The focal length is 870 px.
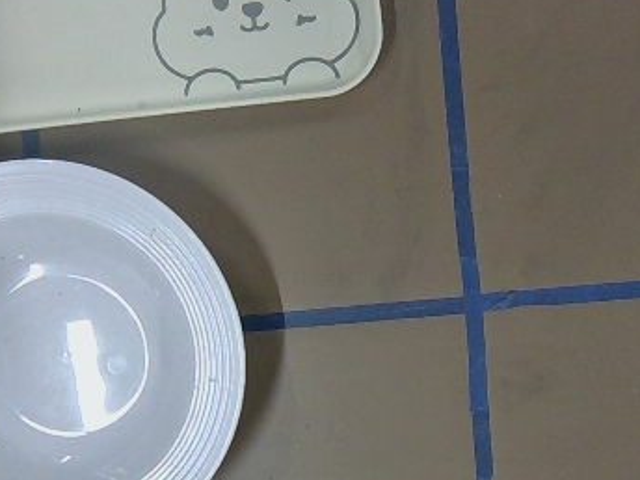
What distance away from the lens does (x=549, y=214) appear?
0.480 meters

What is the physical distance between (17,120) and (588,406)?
0.365 m

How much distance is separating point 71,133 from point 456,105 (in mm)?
221

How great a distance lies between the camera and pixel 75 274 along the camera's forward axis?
1.671 ft

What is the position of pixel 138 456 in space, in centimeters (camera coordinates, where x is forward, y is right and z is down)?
(49.8, -10.3, 12.4)

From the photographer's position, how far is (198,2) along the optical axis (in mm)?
502

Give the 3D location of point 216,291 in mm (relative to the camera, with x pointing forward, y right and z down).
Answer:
(475, -56, 28)

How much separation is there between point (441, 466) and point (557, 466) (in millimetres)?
67

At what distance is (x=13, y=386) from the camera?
0.519 metres

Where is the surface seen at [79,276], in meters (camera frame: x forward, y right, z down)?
(0.509, -0.137, 0.021)

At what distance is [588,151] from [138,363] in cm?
28.4

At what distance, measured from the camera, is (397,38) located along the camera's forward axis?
490mm

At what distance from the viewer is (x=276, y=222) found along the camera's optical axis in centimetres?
50.2

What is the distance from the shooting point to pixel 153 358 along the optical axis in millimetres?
507

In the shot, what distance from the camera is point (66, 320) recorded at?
1.687 feet

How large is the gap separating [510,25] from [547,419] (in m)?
0.223

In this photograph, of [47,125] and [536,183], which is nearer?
[536,183]

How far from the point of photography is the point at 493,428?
487mm

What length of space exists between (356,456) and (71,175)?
22.3cm
